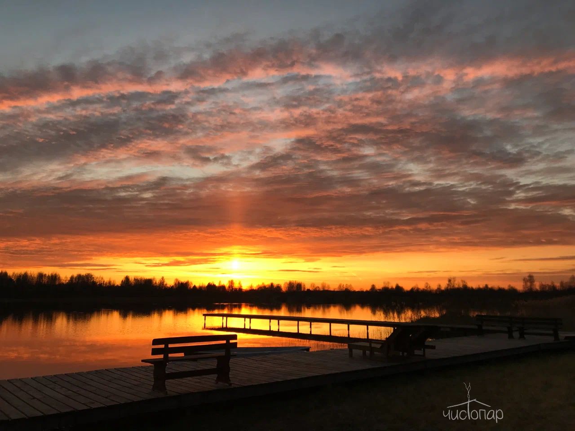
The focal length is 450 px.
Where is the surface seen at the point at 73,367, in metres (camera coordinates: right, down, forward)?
(-8.61, 6.13, 18.00)

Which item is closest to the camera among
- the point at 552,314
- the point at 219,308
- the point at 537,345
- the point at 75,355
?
the point at 537,345

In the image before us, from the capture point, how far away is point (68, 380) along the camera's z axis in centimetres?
818

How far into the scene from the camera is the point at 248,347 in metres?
16.2

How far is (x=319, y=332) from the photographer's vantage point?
29.1 meters

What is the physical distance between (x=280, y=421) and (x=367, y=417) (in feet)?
4.55

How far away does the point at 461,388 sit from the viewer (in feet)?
30.1

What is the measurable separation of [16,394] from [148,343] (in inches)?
768

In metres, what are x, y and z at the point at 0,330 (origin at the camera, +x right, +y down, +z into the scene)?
(-20.47, 8.21, 31.89)

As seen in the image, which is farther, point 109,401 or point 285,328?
point 285,328

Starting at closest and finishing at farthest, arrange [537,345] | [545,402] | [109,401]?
[109,401] → [545,402] → [537,345]

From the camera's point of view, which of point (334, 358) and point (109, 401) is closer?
point (109, 401)

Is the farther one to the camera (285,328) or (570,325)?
(285,328)

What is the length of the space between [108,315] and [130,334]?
19941 mm

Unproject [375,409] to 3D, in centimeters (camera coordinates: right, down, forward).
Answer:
(148, 328, 756)

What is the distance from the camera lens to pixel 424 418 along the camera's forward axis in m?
7.03

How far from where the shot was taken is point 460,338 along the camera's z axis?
1652 centimetres

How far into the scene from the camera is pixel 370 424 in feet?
22.2

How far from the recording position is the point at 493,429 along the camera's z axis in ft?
21.2

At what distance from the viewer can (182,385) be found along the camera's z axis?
7633 mm

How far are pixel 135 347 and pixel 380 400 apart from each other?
19072mm

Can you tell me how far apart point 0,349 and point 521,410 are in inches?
978

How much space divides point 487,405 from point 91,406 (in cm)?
642
